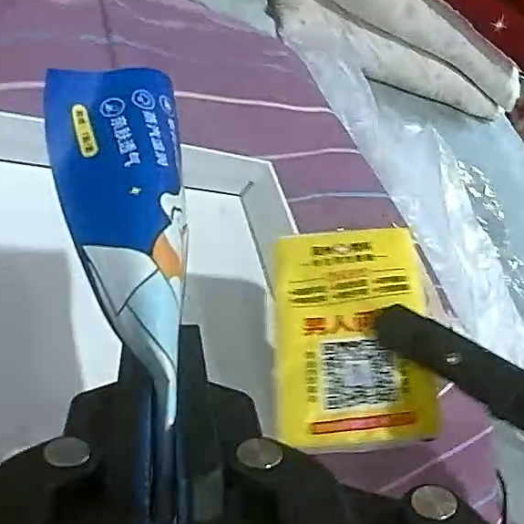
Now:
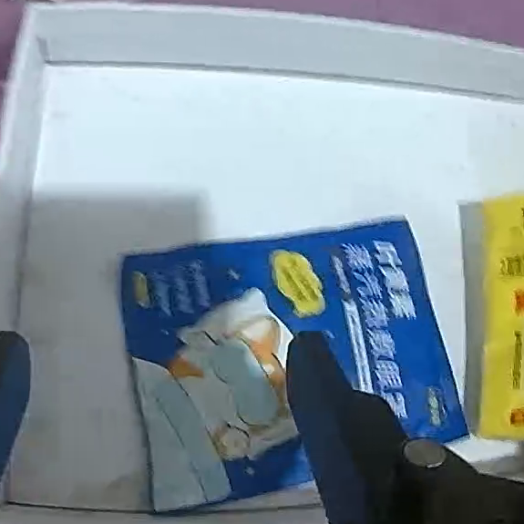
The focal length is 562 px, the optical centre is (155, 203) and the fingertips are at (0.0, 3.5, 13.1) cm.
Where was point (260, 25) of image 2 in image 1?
[26, 127]
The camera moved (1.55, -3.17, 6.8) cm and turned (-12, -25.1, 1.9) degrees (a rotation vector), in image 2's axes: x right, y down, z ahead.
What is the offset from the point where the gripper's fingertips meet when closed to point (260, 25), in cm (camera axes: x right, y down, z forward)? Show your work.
In image 1: (26, 127)
Lens distortion: too large to triangulate
Depth ≈ 22.5 cm
Right of the camera ≈ 4.4 cm
Down from the camera ≈ -7.5 cm
Offset = (right, down, depth) - fingertips = (4.4, -7.5, 22.5) - (0.0, 3.5, 13.1) = (4.4, -11.0, 9.4) cm
Between the fingers? no
